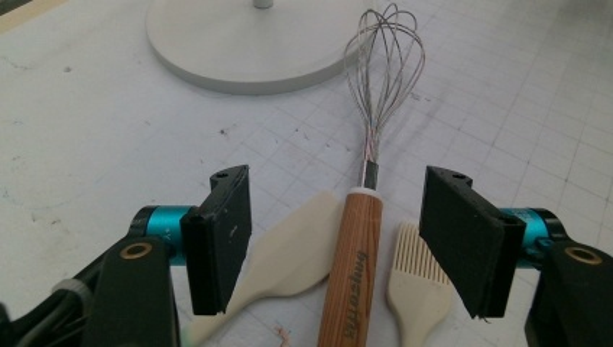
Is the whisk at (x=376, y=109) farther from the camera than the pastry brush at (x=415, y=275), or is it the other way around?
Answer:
whisk
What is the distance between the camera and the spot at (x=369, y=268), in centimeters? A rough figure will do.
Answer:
15
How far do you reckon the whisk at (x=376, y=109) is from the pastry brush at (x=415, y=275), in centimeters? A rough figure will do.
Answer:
12
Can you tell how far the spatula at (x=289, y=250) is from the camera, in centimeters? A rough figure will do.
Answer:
17
